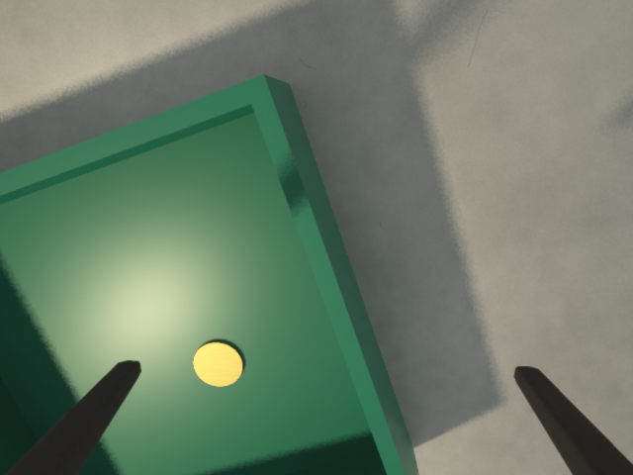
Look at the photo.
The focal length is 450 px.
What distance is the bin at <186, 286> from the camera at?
0.21 m
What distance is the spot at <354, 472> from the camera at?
0.22 m
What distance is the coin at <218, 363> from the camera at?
0.22 m
